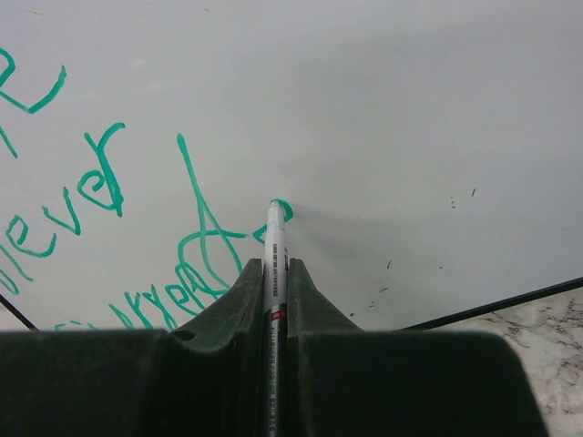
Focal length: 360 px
distance from camera to point (x=440, y=82): 5.9 inches
nearer the camera, point (x=32, y=69) or point (x=567, y=59): Point (x=567, y=59)
point (x=550, y=142) z-depth: 6.1 inches
point (x=472, y=140) distance from viewpoint: 6.3 inches
depth of point (x=183, y=31): 6.2 inches
